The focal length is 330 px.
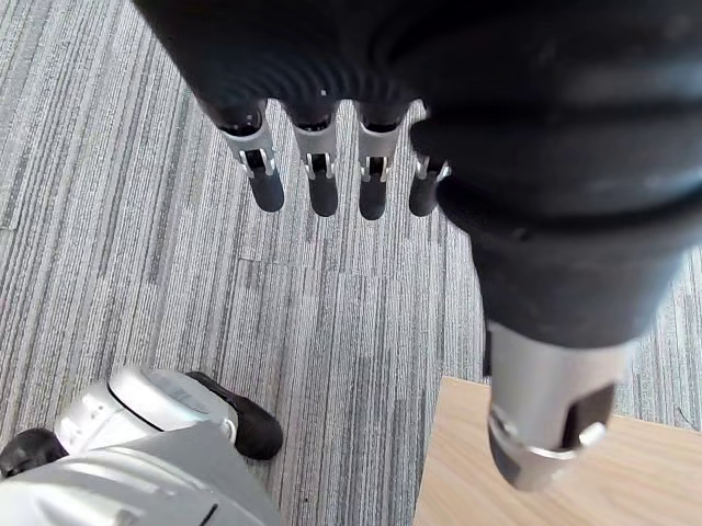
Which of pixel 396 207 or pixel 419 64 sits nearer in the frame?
pixel 419 64

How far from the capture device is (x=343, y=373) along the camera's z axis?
60.5 cm

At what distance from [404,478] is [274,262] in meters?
0.459

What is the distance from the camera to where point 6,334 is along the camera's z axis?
0.466 m

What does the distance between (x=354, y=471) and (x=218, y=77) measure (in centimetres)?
64.8

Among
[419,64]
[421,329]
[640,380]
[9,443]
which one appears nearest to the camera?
[419,64]

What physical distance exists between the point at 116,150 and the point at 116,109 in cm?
7.3

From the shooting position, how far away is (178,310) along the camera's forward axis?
0.537 meters

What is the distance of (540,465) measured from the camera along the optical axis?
0.064m

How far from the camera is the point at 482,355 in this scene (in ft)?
2.291

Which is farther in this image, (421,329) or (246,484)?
(421,329)

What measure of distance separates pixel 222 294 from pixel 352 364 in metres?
0.261

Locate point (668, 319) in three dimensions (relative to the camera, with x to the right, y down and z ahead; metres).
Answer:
(0.822, 0.123, 0.891)

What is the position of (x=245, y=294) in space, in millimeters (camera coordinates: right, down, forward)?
(-199, 36, 573)

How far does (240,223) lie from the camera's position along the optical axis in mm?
586

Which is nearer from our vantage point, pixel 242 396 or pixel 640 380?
pixel 242 396

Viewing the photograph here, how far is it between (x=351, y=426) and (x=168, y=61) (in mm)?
723

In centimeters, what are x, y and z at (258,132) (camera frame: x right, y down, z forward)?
(-3.7, -5.1, 12.0)

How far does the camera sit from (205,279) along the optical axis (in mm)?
556

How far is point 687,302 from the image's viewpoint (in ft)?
3.033

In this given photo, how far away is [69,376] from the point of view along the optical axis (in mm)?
483

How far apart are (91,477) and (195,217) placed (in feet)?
1.547

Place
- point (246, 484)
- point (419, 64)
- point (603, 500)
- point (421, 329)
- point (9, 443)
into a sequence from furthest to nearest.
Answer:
point (421, 329) > point (9, 443) > point (603, 500) > point (246, 484) > point (419, 64)
